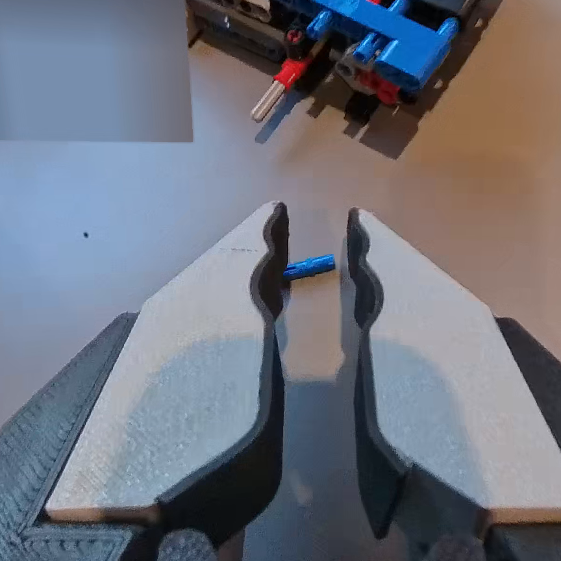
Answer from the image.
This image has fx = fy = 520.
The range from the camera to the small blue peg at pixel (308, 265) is 167 mm.
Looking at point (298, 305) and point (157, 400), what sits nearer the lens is point (157, 400).
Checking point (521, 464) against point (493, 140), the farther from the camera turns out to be point (493, 140).
